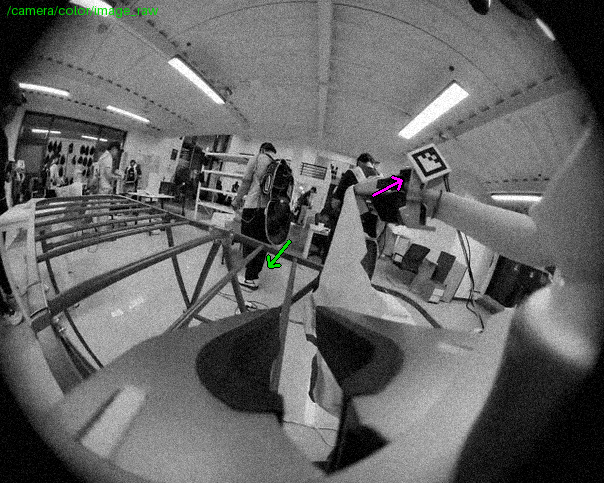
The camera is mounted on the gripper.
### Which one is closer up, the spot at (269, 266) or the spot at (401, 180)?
spot at (401, 180)

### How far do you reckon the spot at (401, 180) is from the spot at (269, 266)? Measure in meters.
2.22

